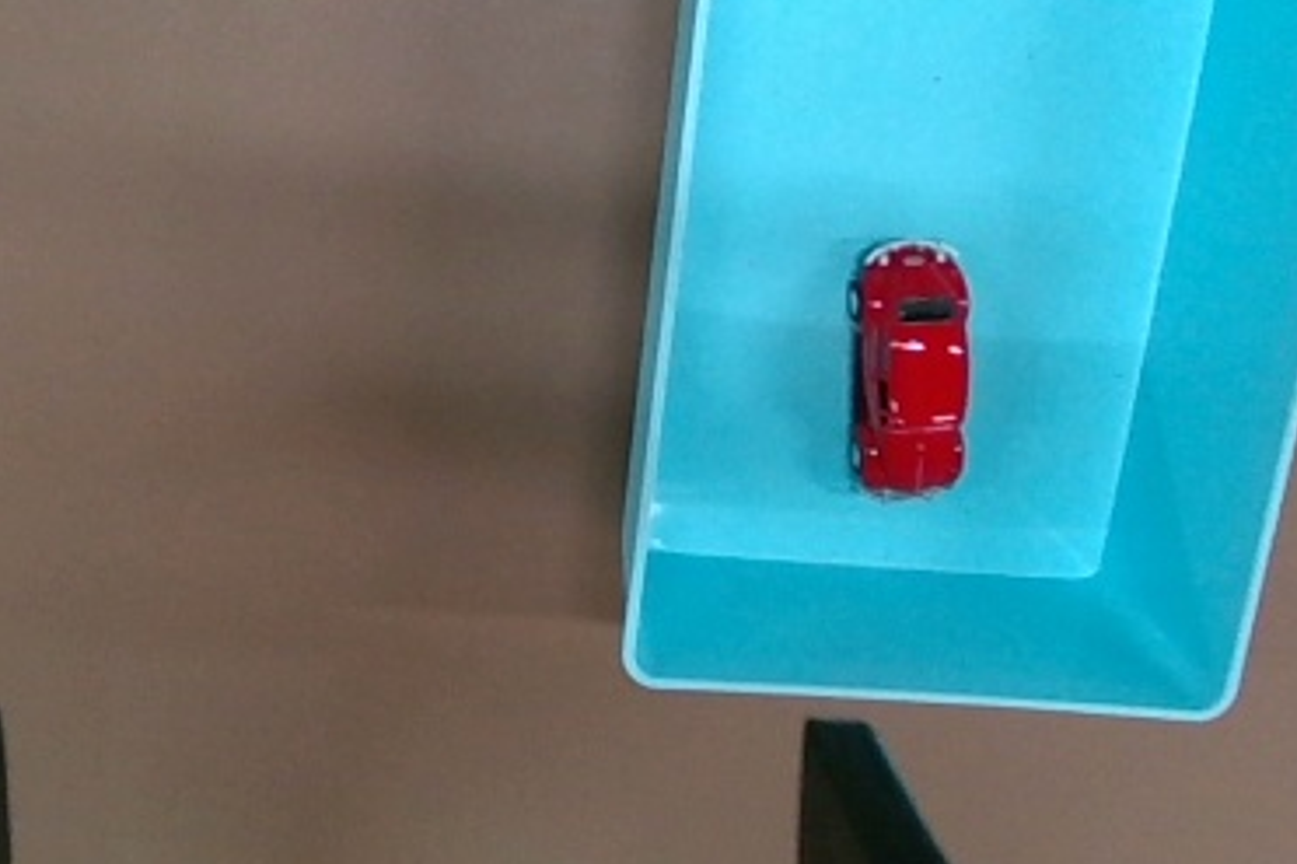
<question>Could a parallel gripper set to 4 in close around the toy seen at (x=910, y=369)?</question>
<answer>Yes.</answer>
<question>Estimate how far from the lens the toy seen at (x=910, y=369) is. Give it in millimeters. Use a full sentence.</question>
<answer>Looking through the camera, the toy seen at (x=910, y=369) is about 542 mm away.</answer>
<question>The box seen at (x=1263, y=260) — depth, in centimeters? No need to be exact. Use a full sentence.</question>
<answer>Looking through the camera, the box seen at (x=1263, y=260) is about 53 cm away.</answer>
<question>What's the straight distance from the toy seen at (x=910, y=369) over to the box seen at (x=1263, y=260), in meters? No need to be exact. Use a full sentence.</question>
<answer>The actual distance between the toy seen at (x=910, y=369) and the box seen at (x=1263, y=260) is close to 0.14 m.</answer>
